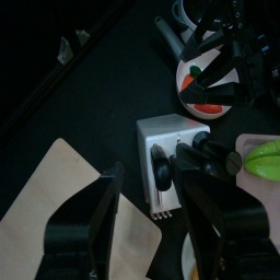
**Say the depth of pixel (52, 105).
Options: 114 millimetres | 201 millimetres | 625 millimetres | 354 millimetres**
354 millimetres

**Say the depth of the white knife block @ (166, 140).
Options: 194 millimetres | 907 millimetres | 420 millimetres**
194 millimetres

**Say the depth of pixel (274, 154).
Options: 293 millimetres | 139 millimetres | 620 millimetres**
293 millimetres

